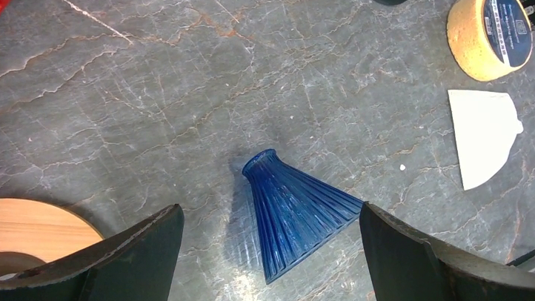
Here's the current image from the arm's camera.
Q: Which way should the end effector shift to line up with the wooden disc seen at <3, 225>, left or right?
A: left
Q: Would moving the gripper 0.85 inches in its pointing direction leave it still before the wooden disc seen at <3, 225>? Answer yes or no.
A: no
